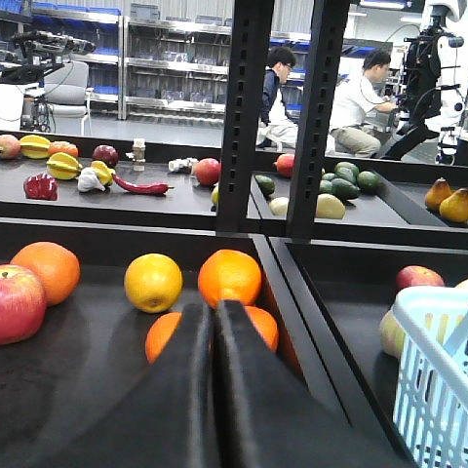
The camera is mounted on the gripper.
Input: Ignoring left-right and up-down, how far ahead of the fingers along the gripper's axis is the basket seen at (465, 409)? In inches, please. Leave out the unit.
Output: 6.5
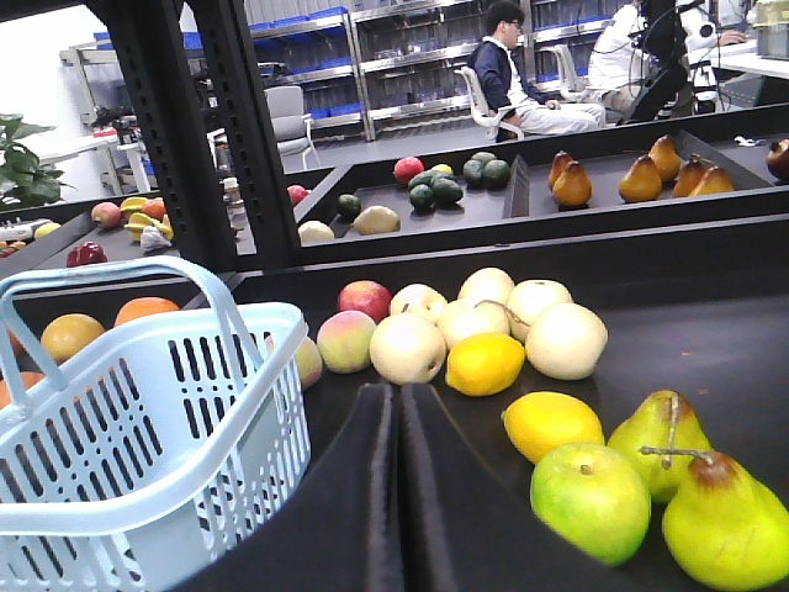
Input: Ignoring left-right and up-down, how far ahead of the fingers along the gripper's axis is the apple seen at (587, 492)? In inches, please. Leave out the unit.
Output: 8.8
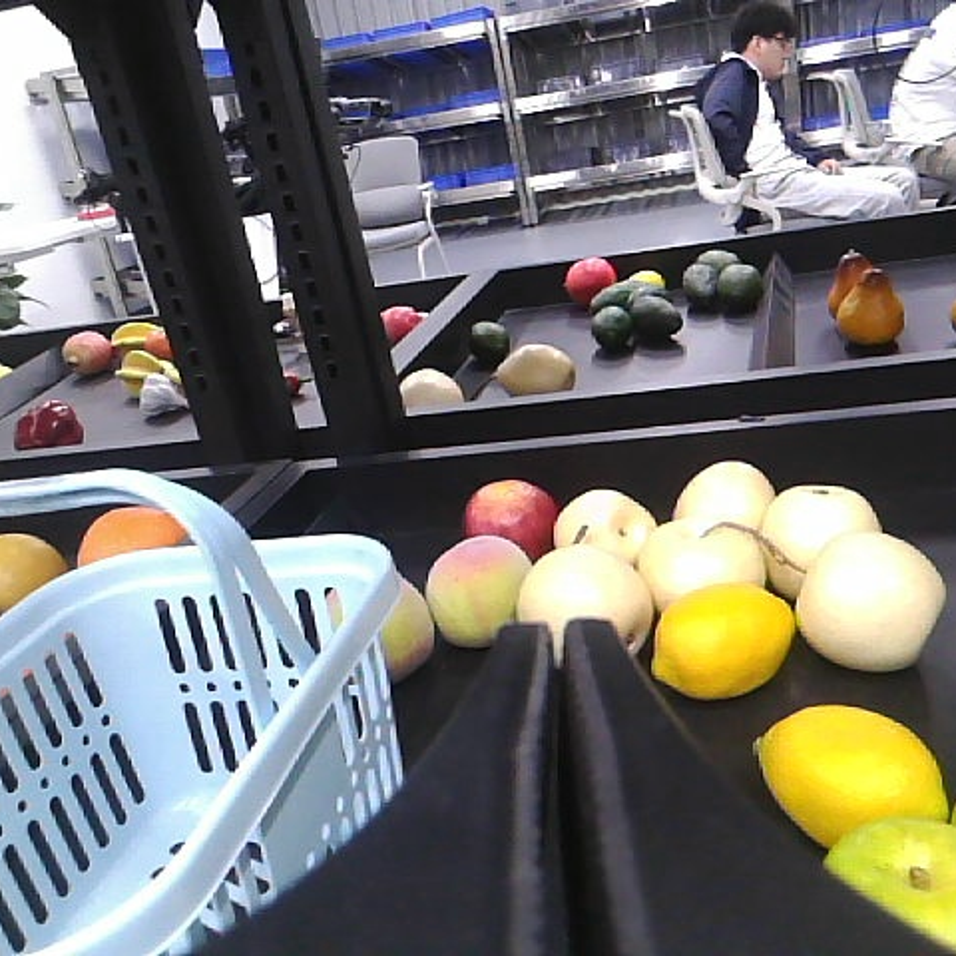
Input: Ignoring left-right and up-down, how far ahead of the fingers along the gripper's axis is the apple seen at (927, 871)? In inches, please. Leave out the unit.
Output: 7.0
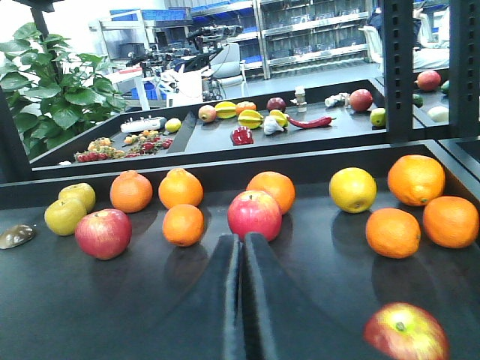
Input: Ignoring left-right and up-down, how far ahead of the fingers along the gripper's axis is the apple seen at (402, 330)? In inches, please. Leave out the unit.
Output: 6.3
